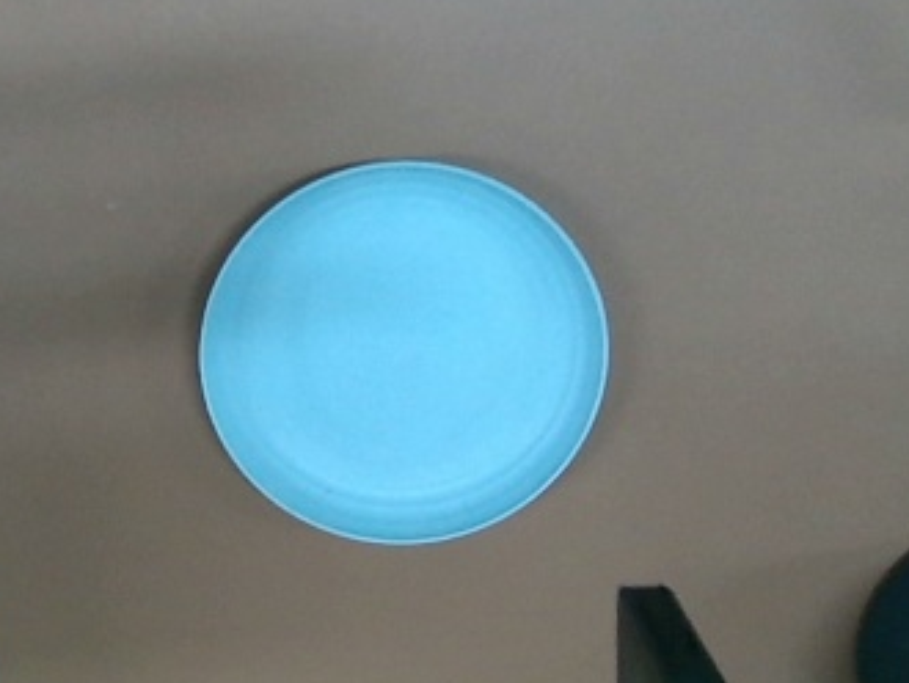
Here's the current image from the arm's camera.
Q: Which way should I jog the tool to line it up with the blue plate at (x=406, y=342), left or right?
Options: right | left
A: right
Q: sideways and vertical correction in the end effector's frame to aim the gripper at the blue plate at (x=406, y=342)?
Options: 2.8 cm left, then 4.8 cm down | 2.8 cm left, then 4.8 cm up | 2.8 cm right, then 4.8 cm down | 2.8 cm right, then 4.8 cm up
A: 2.8 cm right, then 4.8 cm down
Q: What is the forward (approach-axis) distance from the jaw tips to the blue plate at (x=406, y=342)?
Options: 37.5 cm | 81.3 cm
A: 37.5 cm
